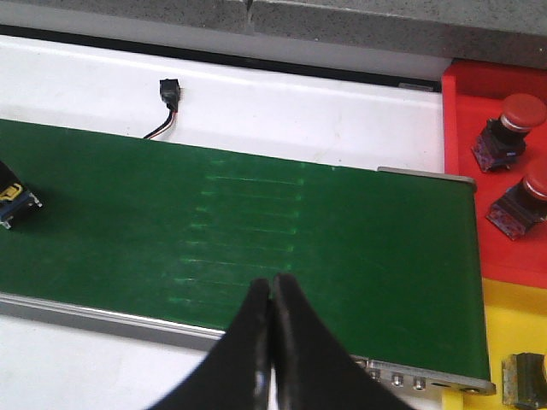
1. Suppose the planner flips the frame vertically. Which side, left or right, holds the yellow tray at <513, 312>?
Right.
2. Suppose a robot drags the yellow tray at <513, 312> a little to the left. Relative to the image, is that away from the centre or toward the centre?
Toward the centre.
